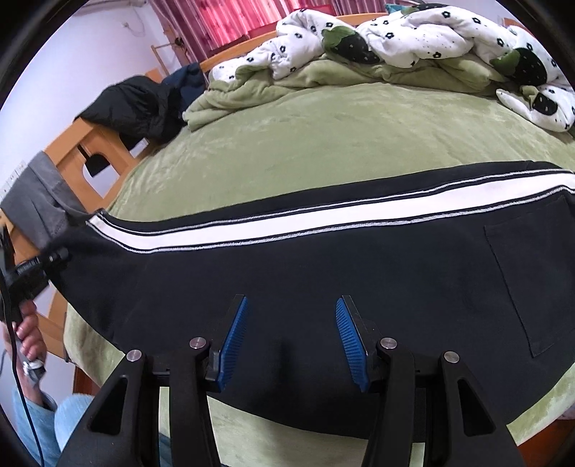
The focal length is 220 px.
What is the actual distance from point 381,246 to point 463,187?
13.4 centimetres

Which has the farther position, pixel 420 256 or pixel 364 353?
pixel 420 256

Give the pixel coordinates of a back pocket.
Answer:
(531, 280)

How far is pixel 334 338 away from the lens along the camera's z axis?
0.18 metres

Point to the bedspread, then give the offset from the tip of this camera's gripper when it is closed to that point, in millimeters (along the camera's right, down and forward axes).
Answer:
(323, 136), offset (60, -246, 261)

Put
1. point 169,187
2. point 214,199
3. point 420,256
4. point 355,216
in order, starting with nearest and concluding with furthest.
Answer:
point 420,256
point 355,216
point 214,199
point 169,187

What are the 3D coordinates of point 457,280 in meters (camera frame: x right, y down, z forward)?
(0.153, 0.032, 0.162)

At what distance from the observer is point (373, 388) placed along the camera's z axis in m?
0.07

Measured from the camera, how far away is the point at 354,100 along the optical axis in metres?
0.47

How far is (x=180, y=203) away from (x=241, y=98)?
1.593 feet

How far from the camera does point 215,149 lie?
53.3 cm

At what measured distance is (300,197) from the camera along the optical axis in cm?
27.9

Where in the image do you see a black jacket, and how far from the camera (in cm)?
(136, 107), 62.2 cm

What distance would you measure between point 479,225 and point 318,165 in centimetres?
25.3

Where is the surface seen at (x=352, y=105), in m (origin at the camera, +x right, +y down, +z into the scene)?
(0.147, -0.341, 0.448)

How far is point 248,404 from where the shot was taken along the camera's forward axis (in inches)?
6.23

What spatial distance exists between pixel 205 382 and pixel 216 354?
0.041ft

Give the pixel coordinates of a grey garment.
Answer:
(32, 208)

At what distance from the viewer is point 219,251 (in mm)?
276

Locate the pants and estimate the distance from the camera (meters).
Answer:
(323, 272), 0.214 meters

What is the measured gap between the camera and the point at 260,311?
212 millimetres

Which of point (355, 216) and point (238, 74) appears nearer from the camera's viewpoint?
point (355, 216)
